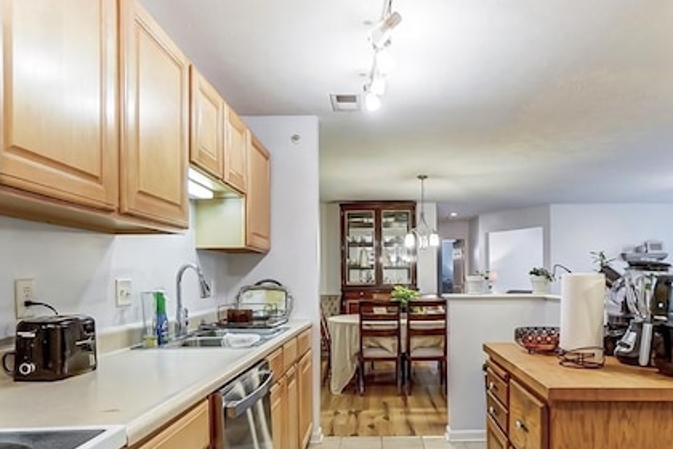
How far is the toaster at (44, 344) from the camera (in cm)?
129.9
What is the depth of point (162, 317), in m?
2.08
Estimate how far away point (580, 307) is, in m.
1.57
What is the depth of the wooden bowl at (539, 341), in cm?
186.2
